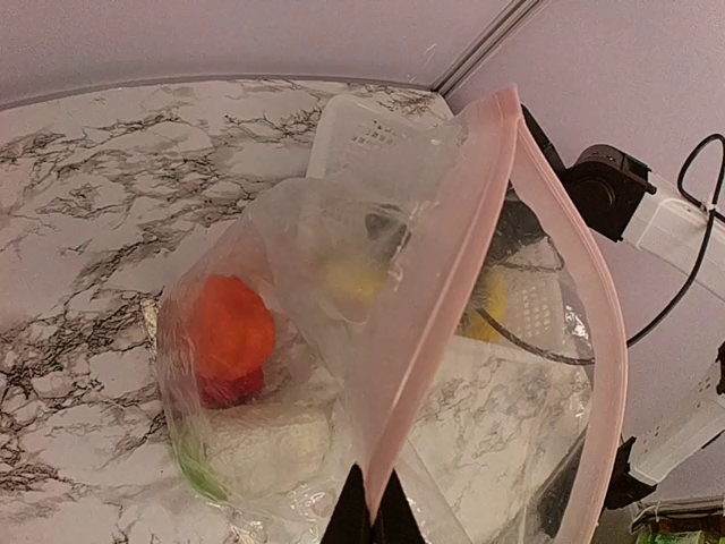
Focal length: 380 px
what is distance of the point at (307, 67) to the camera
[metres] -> 0.538
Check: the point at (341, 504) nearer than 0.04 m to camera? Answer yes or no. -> No.
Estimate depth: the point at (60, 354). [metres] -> 0.252
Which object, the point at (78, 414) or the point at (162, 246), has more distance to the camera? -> point at (162, 246)
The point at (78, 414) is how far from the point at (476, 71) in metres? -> 0.834
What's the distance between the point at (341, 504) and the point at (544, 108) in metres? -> 0.719
